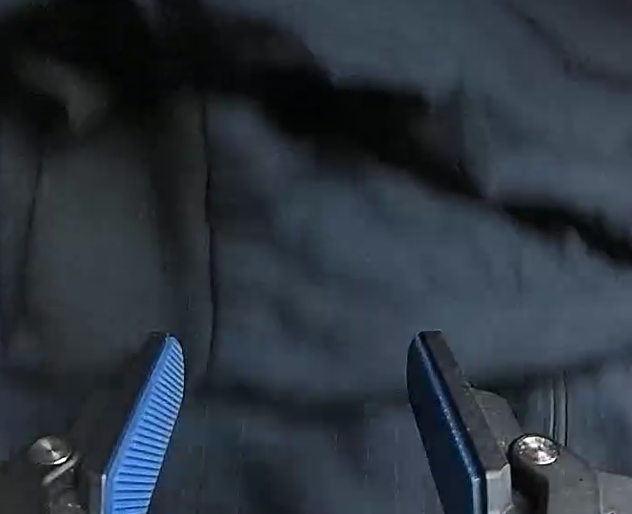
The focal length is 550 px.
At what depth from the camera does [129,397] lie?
9.0cm

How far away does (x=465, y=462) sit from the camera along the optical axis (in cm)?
7.7

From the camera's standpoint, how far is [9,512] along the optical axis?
0.194ft

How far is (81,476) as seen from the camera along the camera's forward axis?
0.070 m

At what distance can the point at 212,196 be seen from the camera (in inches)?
5.83

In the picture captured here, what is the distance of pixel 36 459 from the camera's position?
7.0 centimetres

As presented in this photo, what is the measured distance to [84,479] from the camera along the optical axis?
0.228 ft

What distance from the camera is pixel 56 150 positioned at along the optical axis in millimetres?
148

